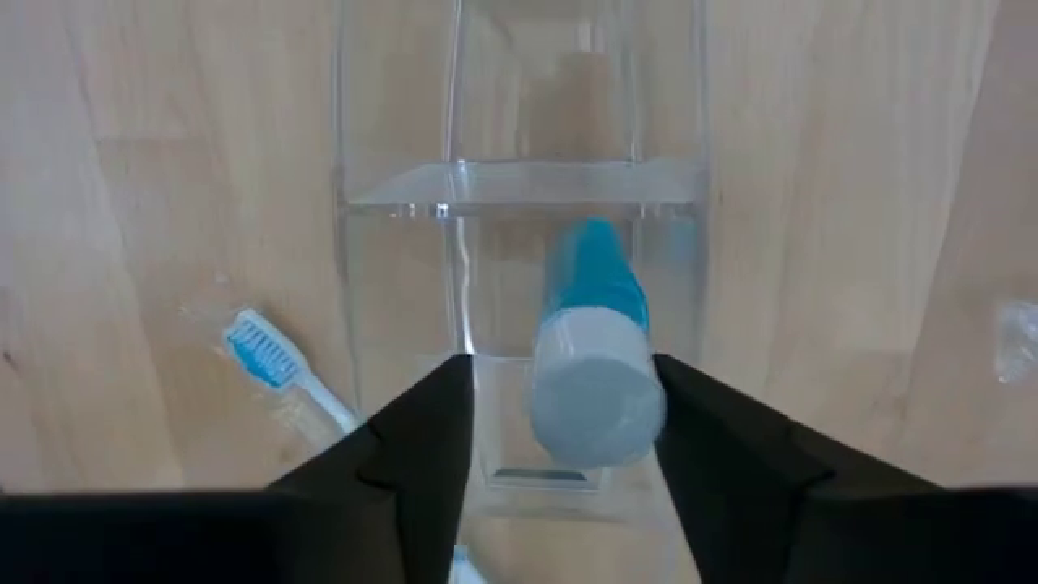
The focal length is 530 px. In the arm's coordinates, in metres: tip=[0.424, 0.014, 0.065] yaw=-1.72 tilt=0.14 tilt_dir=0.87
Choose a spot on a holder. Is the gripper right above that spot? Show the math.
Holder: pixel (519, 261)
Where the gripper would land: (568, 377)
Gap right in the picture ≈ -0.018 m
Gap up in the picture ≈ 0.006 m
Picture right, in the arm's axes = (cos(yaw), sin(yaw)) = (cos(-1.72), sin(-1.72)) = (-0.149, -0.989)
Picture up, in the arm's axes = (-sin(yaw), cos(yaw)) = (0.989, -0.149)
Move = gap right × picture right + gap up × picture up = -0.018 × (-0.149, -0.989) + 0.006 × (0.989, -0.149) = (0.009, 0.017) m
New position = tip + move = (0.424, 0.014) + (0.009, 0.017) = (0.433, 0.031) m
Length of the move = √(0.009² + 0.017²) = 0.019 m
Lined up (within 0.02 m)? 0.019 < 0.02, so yes
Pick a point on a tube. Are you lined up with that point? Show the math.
Tube: pixel (596, 347)
Where the gripper would land: (568, 377)
Gap right in the picture ≈ 0.005 m
Gap up in the picture ≈ 0.015 m
Picture right, in the arm's axes = (cos(yaw), sin(yaw)) = (cos(-1.72), sin(-1.72)) = (-0.149, -0.989)
Picture up, in the arm's axes = (-sin(yaw), cos(yaw)) = (0.989, -0.149)
Move = gap right × picture right + gap up × picture up = 0.005 × (-0.149, -0.989) + 0.015 × (0.989, -0.149) = (0.014, -0.007) m
New position = tip + move = (0.424, 0.014) + (0.014, -0.007) = (0.438, 0.007) m
Length of the move = √(0.014² + (-0.007)²) = 0.016 m
Lined up (within 0.02 m)? 0.016 < 0.02, so yes
